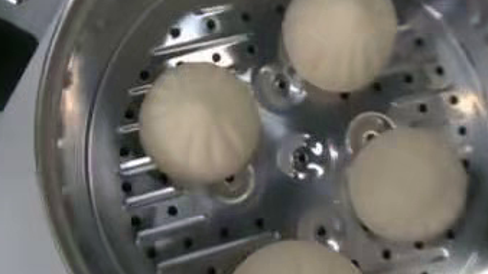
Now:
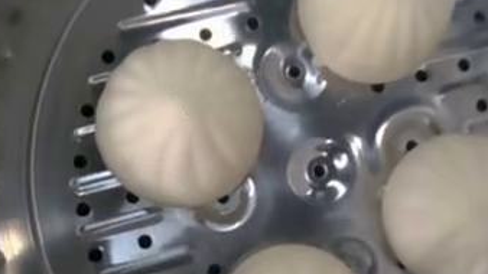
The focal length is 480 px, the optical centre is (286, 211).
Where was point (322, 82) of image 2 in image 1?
[303, 92]
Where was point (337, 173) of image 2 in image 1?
[315, 158]
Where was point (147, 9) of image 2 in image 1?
[173, 39]
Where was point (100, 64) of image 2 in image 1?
[139, 80]
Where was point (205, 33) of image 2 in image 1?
[216, 57]
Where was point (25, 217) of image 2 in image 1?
[84, 195]
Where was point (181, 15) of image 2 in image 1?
[198, 43]
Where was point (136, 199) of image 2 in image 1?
[166, 179]
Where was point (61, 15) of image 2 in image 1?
[110, 46]
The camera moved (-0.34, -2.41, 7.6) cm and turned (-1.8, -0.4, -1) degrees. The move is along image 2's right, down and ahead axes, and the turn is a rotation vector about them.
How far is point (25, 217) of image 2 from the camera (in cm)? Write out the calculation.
Match in image 1: (84, 195)
Lens distortion: small
Corrected for the turn = (84, 195) rotated by (1.8, 0.4, 1) degrees = (88, 176)
Shift in x = 88 − 25 = 63 px
Pixels from centre = 88 − 286 = -198 px
Depth = (focal length × move right − pixels from centre × move ahead) ÷ shift = (480 × (-0.34) − (-198) × 7.6) ÷ 63 = (-163.2 − (-1504.8)) ÷ 63 = 1341.6 ÷ 63 = 21.3 cm
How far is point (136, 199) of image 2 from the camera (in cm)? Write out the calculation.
Match in image 1: (166, 179)
Lens distortion: small
Corrected for the turn = (166, 179) rotated by (1.8, 0.4, 1) degrees = (170, 162)
Shift in y = 162 − 199 = -37 px
Pixels from centre = 162 − 211 = -49 px
Depth = (focal length × move down − pixels from centre × move ahead) ÷ shift = (480 × (-2.41) − (-49) × 7.6) ÷ (-37) = (-1156.8 − (-372.4)) ÷ (-37) = -784.4 ÷ (-37) = 21.2 cm
